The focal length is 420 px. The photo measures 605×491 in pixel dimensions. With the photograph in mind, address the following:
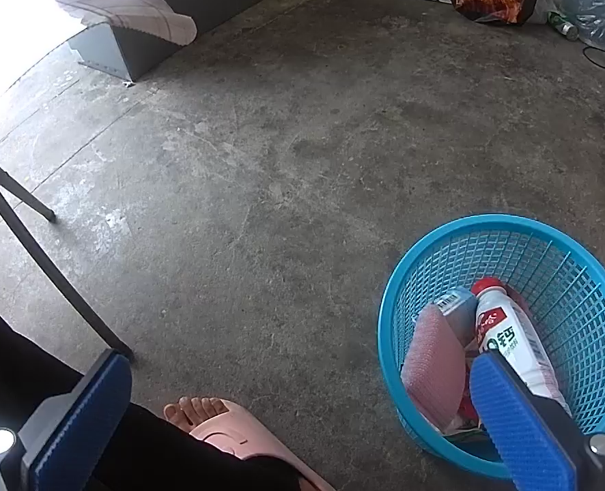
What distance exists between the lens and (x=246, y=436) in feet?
1.355

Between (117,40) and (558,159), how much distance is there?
102.1 cm

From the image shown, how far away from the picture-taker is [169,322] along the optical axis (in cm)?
56.7

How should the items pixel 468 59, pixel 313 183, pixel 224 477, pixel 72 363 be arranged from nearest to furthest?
pixel 224 477
pixel 72 363
pixel 313 183
pixel 468 59

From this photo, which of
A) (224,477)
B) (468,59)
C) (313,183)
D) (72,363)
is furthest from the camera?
(468,59)

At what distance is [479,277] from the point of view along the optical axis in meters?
0.421

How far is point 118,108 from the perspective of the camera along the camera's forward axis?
2.949 ft

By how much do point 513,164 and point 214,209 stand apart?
0.535 meters

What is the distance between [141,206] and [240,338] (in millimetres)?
319

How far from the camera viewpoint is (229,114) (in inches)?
32.44

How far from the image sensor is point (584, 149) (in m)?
0.697

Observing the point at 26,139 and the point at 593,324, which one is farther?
the point at 26,139

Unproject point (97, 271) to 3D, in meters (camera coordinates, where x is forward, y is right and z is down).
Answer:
(0.630, -0.336, 0.044)

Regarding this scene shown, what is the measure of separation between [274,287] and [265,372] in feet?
0.410

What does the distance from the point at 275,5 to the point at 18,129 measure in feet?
2.778

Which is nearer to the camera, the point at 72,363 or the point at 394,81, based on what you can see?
the point at 72,363

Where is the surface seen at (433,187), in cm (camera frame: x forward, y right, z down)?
(66.5, 21.6, -9.6)

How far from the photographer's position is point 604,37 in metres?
0.903

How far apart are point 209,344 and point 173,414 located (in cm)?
11.4

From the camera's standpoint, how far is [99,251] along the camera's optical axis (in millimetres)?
655

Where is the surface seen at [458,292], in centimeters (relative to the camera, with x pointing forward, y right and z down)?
(41.7, 16.4, 4.9)

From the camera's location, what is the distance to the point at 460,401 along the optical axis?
352 mm

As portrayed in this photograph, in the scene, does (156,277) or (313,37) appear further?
(313,37)
